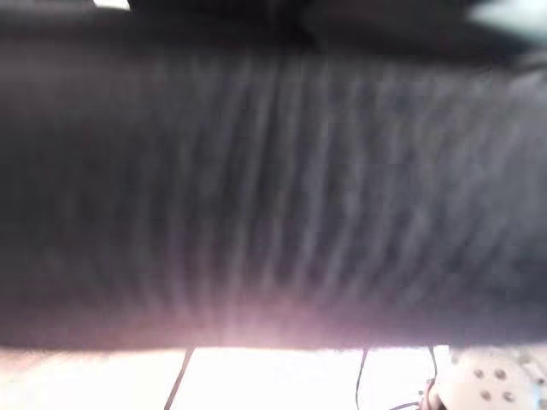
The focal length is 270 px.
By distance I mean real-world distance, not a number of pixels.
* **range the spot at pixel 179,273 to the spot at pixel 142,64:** 2 inches
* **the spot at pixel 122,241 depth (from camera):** 3 inches
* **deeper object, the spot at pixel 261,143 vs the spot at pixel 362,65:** The spot at pixel 362,65
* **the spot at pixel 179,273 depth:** 3 inches
